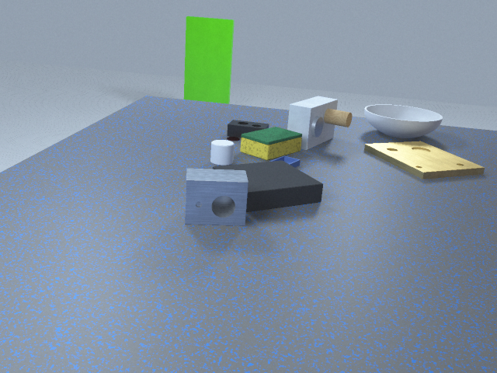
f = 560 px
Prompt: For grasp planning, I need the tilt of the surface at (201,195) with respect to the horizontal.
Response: 90°.

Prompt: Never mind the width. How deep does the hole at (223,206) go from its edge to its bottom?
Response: 3.1 centimetres.

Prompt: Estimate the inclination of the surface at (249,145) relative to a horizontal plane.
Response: 89°.

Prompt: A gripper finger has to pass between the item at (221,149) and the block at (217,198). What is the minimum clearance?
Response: 20.1 centimetres.

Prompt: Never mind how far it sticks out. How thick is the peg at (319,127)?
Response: 3.9 centimetres.

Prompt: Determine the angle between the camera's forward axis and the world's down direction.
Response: 70°.

